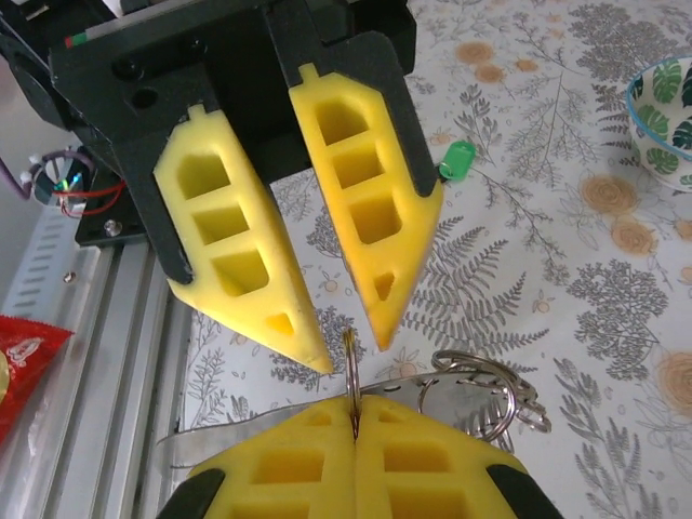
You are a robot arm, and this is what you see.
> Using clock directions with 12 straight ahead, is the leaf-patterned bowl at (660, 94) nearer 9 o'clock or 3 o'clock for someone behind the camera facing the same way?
3 o'clock.
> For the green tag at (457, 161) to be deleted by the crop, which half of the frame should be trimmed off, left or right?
Right.
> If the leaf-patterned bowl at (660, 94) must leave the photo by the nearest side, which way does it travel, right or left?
Right.
